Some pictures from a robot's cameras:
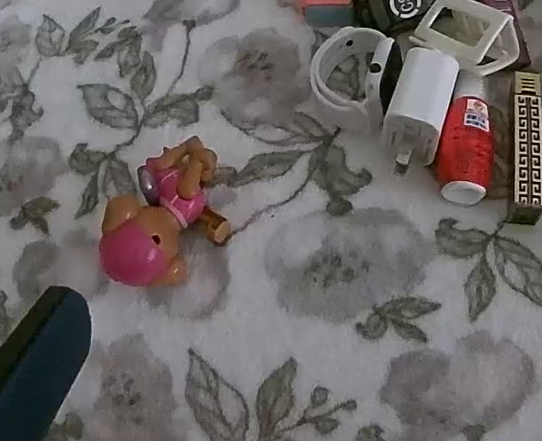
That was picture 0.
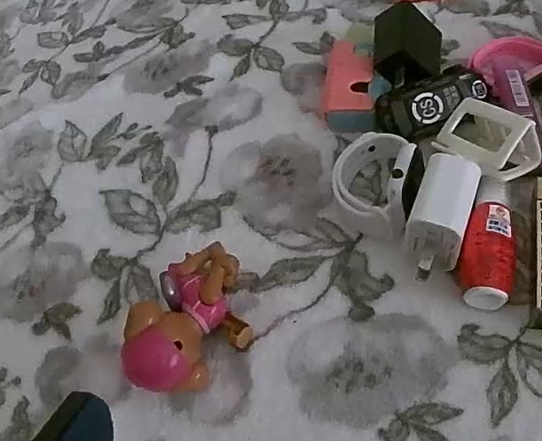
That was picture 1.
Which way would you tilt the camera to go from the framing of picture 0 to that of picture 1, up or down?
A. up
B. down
A.
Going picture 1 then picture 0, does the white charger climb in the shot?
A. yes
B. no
A.
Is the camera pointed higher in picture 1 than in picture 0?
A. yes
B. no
A.
